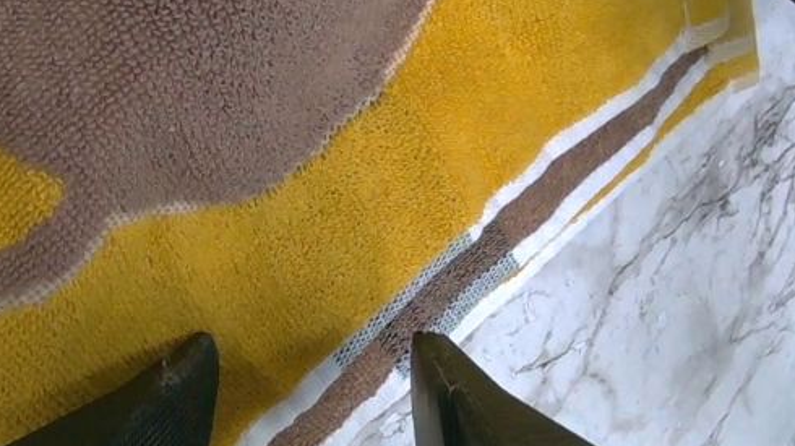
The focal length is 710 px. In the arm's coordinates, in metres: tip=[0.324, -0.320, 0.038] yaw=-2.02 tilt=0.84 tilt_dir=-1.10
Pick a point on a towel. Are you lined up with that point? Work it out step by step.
Towel: pixel (232, 101)
Going straight down, the gripper lands at: (288, 334)
Offset right in the image ≈ -0.014 m
Offset up in the image ≈ 0.051 m
Image right, in the arm's axes = (cos(yaw), sin(yaw)) = (cos(-2.02), sin(-2.02)) = (-0.434, -0.901)
Image up, in the arm's axes = (-sin(yaw), cos(yaw)) = (0.901, -0.434)
Move = offset right × image right + offset up × image up = -0.014 × (-0.434, -0.901) + 0.051 × (0.901, -0.434) = (0.052, -0.010) m
New position = tip + move = (0.324, -0.320) + (0.052, -0.010) = (0.376, -0.330) m
Distance to move = √(0.052² + (-0.010)²) = 0.053 m
Lined up (within 0.02 m)? 0.053 ≥ 0.02, so no
